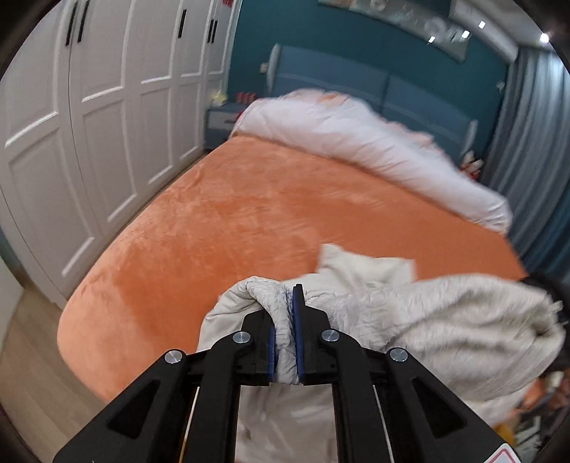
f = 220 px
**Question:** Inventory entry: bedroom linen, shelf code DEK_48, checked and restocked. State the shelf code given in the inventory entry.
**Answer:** The shelf code is DEK_48.

**Question:** Which of the orange bed at (249,214) and the surface at (366,102) is at the front, depth-wise?
**Answer:** the orange bed at (249,214)

**Question:** how far apart the surface at (303,149) and the orange bed at (249,214)
Report lengths in centimeters.
**Answer:** 57.8 cm

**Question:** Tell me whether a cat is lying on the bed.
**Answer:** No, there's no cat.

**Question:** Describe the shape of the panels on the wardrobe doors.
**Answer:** The panels on the wardrobe doors are tall and rectangular.

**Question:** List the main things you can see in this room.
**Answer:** I can see a bed with an orange cover, a rumpled white duvet, a white puffy garment, white wardrobe doors, a blue headboard, grey curtains and black gripper fingers.

